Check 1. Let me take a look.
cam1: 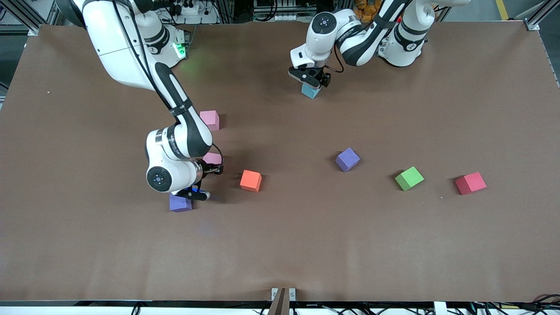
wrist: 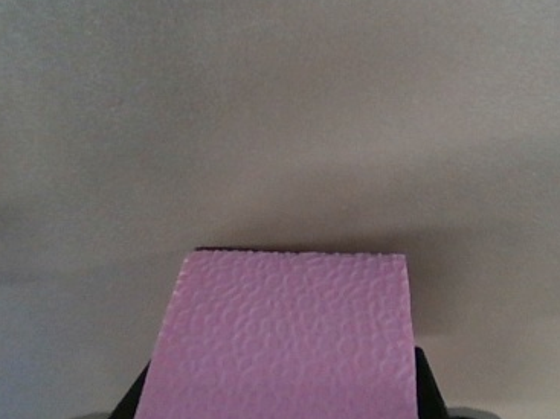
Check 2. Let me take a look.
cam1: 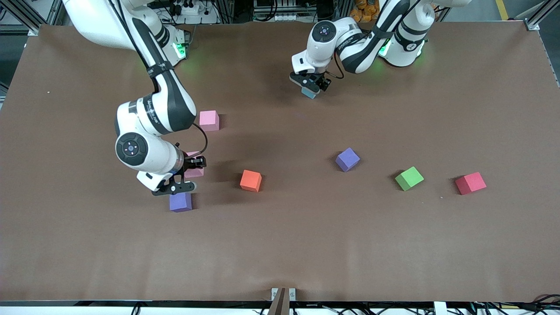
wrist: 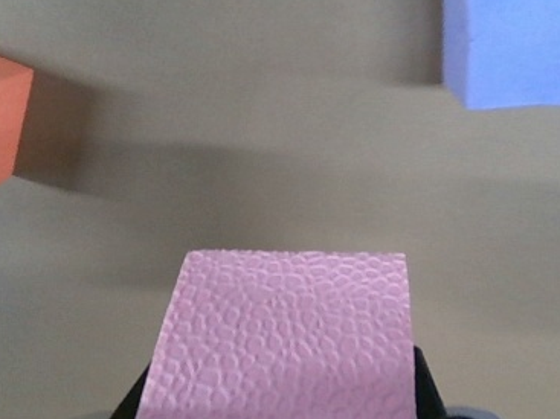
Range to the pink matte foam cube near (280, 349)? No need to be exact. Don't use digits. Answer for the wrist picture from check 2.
One hundred thirty-two millimetres.
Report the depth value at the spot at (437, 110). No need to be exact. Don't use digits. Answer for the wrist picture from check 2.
Two hundred seventy millimetres.
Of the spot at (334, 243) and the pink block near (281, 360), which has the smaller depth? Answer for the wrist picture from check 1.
The pink block near (281, 360).
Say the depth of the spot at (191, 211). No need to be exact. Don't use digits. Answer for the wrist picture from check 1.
One hundred fifty-six millimetres.
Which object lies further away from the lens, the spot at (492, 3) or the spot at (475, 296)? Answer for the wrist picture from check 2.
The spot at (475, 296).
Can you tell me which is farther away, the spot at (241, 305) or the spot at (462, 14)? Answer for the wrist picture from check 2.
The spot at (462, 14).
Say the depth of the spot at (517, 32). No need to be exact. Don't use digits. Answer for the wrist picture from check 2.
One hundred ninety-six millimetres.
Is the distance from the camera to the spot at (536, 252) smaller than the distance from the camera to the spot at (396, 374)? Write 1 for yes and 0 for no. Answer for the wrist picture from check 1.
0
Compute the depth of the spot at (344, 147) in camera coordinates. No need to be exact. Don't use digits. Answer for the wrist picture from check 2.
Two hundred eighty-four millimetres.
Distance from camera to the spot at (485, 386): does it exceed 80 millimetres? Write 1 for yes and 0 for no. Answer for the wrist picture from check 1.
1
